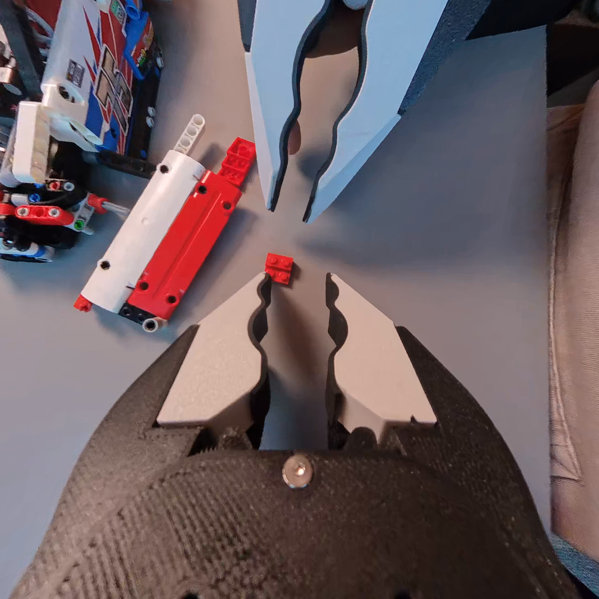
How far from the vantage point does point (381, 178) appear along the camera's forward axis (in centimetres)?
17.2

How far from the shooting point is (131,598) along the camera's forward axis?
3.6cm

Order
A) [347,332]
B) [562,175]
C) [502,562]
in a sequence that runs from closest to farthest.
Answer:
1. [502,562]
2. [347,332]
3. [562,175]

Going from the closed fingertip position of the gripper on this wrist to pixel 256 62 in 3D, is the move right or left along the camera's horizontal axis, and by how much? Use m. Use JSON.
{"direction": "left", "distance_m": 0.017}

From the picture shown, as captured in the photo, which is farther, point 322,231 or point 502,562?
point 322,231

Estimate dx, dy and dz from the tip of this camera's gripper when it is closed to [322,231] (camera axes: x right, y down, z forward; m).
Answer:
(0.015, -0.030, 0.013)

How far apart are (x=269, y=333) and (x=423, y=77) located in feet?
0.46

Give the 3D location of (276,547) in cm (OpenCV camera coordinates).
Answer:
(-0.4, 4.0, 4.1)

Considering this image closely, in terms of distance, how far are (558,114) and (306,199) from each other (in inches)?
8.44

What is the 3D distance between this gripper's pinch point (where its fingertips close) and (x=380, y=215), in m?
0.07

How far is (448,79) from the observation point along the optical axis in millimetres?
186

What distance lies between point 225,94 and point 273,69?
0.10 metres

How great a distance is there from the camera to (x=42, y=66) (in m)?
0.12

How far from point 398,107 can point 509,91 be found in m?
0.16

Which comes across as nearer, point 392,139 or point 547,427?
point 547,427

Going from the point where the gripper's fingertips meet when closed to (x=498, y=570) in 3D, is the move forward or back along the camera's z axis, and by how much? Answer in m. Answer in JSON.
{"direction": "back", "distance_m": 0.114}

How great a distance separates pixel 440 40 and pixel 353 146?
0.04 m

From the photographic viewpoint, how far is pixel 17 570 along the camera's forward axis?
0.422 feet

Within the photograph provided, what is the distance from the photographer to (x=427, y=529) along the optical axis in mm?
43

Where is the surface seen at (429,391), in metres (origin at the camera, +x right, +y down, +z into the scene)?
(0.037, 0.026, 0.071)

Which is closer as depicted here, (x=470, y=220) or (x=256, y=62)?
(x=256, y=62)

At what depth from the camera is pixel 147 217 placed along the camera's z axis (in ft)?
0.46

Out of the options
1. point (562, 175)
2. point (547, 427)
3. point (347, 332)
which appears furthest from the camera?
point (562, 175)

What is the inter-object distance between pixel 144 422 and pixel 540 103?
0.993ft

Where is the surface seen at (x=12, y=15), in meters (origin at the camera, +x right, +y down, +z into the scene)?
(-0.125, -0.124, 0.109)

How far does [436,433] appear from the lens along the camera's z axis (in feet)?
0.20

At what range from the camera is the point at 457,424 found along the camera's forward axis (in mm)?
62
